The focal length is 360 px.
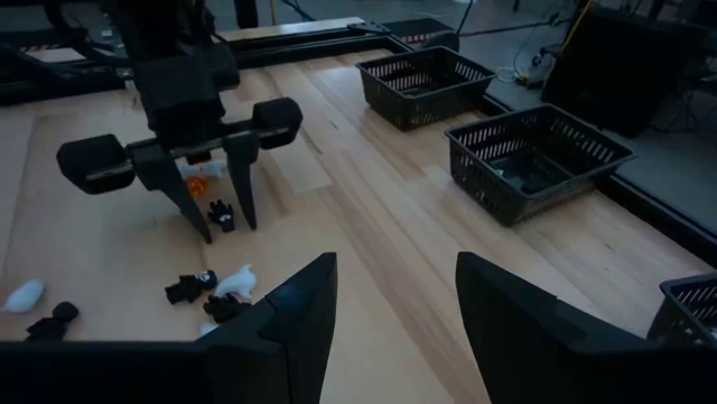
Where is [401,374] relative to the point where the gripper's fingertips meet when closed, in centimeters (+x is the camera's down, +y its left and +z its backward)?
(9.2, -1.5, -12.7)

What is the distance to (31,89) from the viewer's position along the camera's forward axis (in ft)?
1.473

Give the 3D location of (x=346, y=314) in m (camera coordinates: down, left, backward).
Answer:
(0.081, 0.011, -0.265)

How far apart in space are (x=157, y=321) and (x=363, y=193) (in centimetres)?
20.4

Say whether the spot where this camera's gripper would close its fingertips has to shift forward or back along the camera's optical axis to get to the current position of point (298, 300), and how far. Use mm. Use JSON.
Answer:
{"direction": "back", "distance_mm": 36}

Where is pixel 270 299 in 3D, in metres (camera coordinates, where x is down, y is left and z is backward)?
(0.019, 0.019, -0.074)

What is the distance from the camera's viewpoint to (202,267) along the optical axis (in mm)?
288

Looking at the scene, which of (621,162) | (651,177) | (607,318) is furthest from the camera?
(651,177)

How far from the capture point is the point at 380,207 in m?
0.352

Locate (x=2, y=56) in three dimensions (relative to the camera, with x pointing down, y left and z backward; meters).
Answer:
(-0.171, 0.420, -0.425)

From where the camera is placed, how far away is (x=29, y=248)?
0.954 feet

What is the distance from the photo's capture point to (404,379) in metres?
0.233

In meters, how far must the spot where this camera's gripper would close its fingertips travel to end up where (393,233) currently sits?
0.218

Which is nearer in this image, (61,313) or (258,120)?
(61,313)

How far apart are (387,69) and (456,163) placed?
0.679 ft

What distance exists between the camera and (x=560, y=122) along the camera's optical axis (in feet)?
1.330

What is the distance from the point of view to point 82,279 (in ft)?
0.895

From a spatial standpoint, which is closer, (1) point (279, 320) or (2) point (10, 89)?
(1) point (279, 320)

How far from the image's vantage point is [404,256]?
12.15 inches

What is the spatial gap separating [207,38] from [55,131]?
0.263 metres

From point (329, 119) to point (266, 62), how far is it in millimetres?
192

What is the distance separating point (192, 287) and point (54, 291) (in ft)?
0.333

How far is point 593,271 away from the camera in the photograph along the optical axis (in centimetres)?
30.8

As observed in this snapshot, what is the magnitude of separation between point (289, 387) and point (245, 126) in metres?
0.300

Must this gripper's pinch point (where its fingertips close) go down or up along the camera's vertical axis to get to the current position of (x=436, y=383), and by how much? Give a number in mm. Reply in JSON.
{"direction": "down", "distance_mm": 97}

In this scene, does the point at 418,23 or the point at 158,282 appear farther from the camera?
the point at 418,23

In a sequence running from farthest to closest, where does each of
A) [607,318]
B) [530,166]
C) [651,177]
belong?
1. [651,177]
2. [530,166]
3. [607,318]
